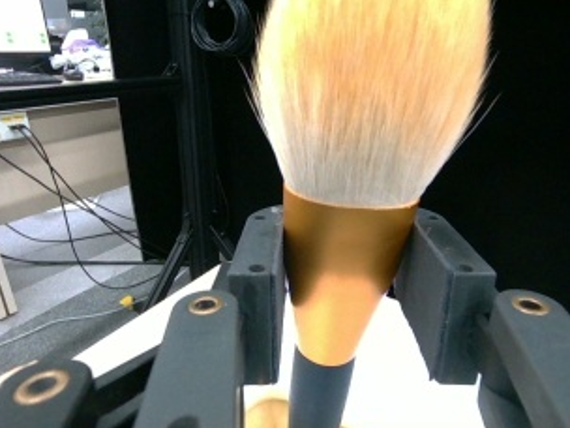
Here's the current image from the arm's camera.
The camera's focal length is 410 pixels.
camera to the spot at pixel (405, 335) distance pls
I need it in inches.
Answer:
15.2 inches or so.
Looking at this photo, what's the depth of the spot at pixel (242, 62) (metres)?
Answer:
Maybe 1.184 metres.
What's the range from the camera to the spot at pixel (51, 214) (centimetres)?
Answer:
Estimated at 220.4 centimetres.
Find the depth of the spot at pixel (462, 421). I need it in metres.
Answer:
Around 0.300 metres.
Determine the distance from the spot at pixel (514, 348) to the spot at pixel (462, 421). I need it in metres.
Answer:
roughly 0.294 metres
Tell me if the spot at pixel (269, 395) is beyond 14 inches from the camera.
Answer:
Nope.
